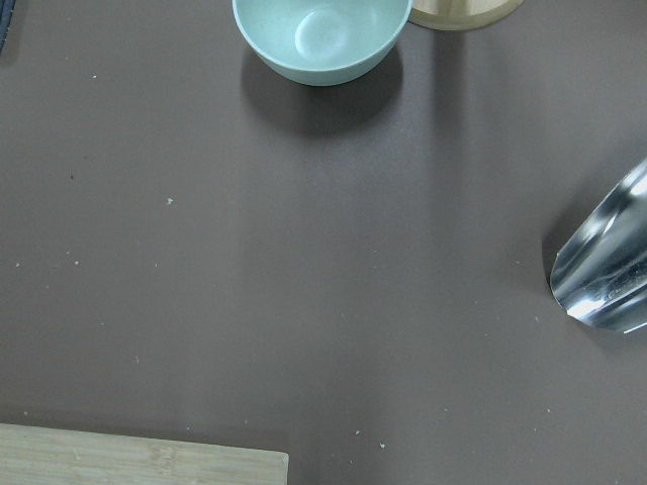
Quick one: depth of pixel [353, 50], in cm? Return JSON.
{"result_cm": 38.7}
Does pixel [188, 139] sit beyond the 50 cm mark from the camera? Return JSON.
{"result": false}
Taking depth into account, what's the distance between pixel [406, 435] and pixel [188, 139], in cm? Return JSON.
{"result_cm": 28.9}
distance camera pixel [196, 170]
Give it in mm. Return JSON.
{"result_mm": 386}
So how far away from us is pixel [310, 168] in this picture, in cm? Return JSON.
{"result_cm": 37.9}
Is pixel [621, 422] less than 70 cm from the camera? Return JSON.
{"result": true}
